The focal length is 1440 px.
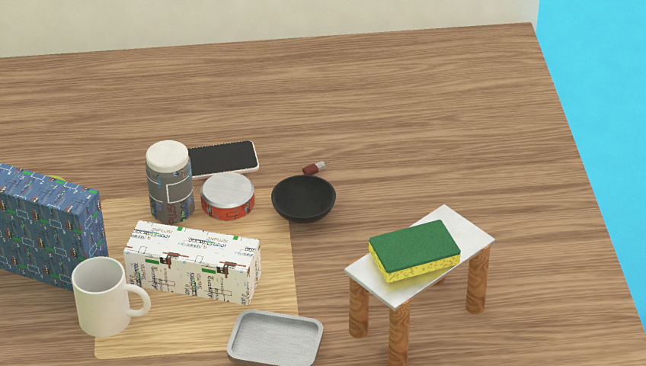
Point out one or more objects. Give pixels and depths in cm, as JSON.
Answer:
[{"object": "phone", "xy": [223, 159], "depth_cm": 235.6}, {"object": "can", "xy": [227, 196], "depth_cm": 224.6}]

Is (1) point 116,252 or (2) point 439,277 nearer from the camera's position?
(2) point 439,277

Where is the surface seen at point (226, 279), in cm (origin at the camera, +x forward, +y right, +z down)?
(209.1, -14.0, 14.0)

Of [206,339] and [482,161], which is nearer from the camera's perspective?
[206,339]

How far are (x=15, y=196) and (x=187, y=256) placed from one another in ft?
0.853

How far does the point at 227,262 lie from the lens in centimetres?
208.4

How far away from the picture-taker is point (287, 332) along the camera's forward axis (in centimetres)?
207.0

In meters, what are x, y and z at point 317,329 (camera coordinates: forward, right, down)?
(2.075, -0.008, 0.211)

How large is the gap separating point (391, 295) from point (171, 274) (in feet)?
1.173

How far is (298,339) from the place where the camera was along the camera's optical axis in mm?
2060

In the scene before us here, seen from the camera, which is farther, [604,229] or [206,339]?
[604,229]

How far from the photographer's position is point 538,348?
2.049 metres

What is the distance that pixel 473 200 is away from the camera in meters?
2.287

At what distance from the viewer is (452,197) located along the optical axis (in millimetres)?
2293

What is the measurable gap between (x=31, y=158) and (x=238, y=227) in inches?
15.41

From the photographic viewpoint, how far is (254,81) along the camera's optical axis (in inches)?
99.59

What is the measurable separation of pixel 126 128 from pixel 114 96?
0.307 ft

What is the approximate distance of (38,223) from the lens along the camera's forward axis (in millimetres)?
2070
